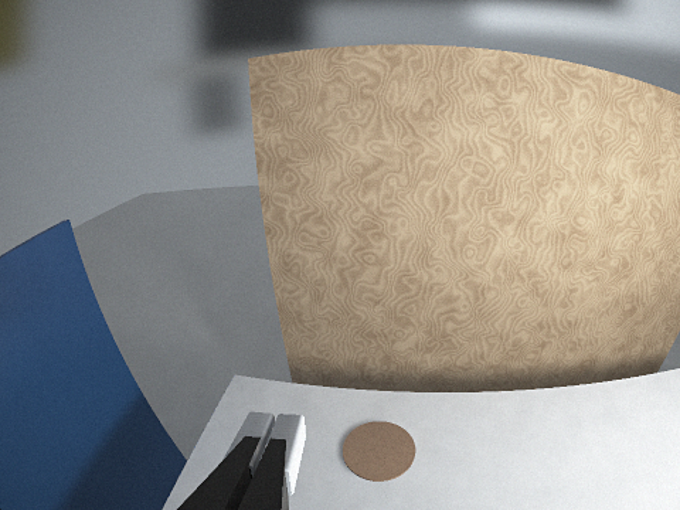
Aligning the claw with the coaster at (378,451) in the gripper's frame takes 6 cm right and 20 cm down.
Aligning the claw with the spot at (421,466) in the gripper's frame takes 11 cm right and 21 cm down.
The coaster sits 36 cm from the camera.
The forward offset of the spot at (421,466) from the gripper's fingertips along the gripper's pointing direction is 22 cm.
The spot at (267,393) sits 40 cm from the gripper's fingertips.
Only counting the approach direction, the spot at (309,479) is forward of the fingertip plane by 21 cm.
